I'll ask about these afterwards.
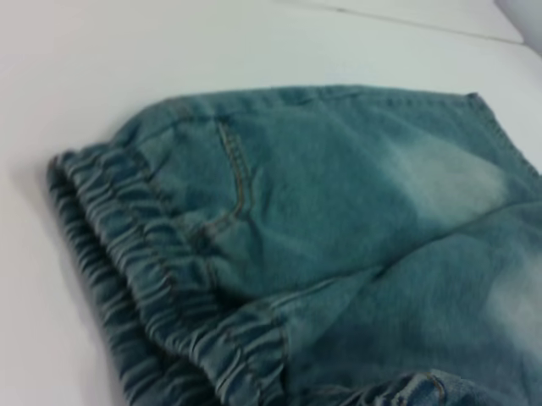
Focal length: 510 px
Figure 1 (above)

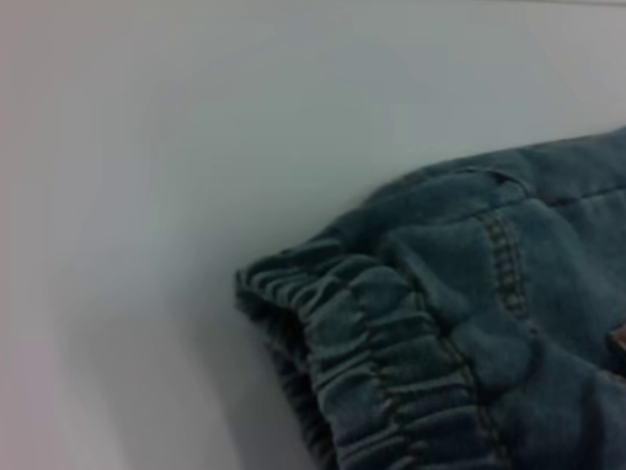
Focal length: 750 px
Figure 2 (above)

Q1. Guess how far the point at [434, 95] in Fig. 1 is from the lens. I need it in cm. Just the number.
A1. 53

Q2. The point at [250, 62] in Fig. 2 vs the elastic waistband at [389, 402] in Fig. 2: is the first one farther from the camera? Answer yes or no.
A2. Yes.

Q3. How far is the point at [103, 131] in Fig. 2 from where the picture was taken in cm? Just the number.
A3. 28

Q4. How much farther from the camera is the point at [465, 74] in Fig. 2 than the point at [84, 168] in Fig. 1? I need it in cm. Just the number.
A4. 13

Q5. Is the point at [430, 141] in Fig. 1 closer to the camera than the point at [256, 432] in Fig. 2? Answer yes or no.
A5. No.

